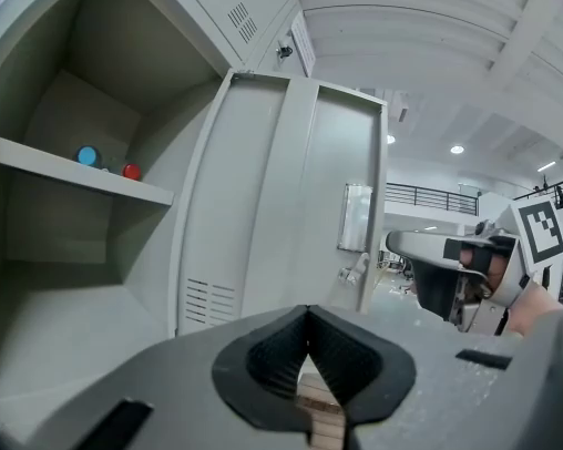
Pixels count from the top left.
Between pixel (254, 153) and pixel (162, 185), the lens is nearest to pixel (254, 153).
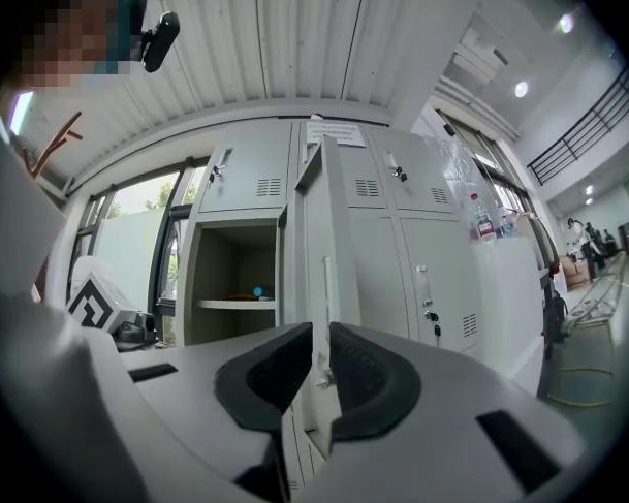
Between pixel (384, 304) and pixel (275, 333), the lens is nearest to pixel (275, 333).
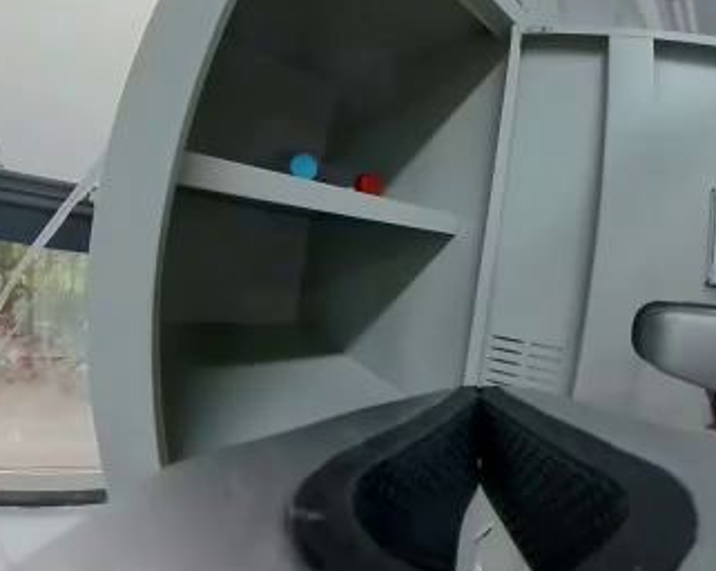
Between pixel (500, 228) and pixel (612, 7), the lens is nearest to pixel (500, 228).
